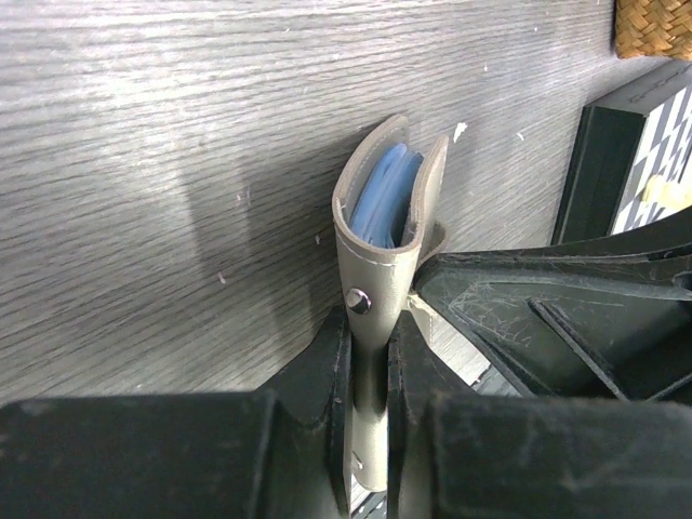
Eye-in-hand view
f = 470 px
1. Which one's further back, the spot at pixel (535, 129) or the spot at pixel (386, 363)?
The spot at pixel (535, 129)
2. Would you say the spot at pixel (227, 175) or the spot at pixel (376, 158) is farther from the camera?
The spot at pixel (376, 158)
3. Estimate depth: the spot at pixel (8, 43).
0.077 m
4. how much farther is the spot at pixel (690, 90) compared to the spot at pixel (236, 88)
0.252 m
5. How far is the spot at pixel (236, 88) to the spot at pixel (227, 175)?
0.021 m
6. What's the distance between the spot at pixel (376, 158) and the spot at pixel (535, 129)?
0.146 m
